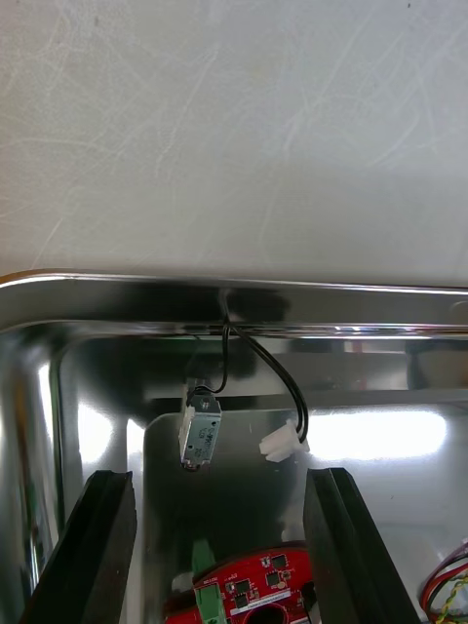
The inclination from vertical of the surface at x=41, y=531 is 47°.
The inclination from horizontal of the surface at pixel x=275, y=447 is 1°.
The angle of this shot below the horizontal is 66°.
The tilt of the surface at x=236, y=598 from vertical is 79°.
